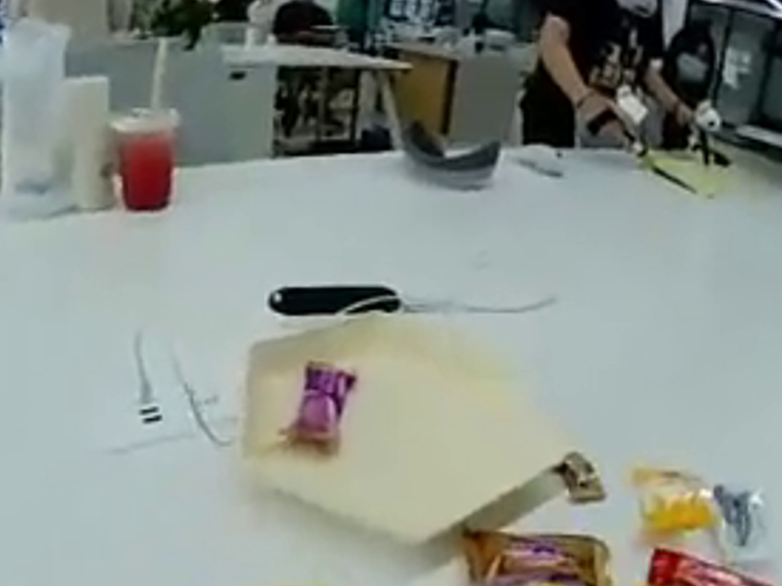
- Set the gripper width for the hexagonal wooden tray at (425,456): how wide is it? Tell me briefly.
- About 8.0 inches, judging by the image.
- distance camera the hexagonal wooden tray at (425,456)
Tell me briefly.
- 14.8 inches or so.
